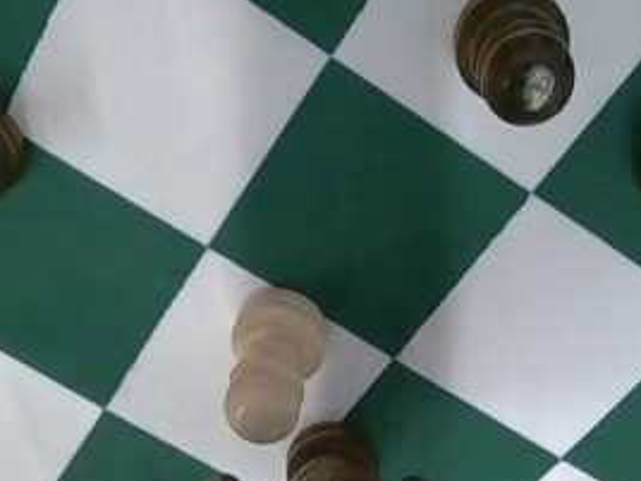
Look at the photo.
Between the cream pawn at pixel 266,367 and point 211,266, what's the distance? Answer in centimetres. I get 2.3 cm.
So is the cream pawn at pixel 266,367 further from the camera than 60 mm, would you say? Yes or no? yes
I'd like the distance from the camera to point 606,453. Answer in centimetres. I'd estimate 16.6 cm.
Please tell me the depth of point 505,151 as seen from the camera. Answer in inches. I'd estimate 5.7 in.
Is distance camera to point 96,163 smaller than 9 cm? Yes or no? no
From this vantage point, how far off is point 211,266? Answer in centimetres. Maybe 15.7 cm.
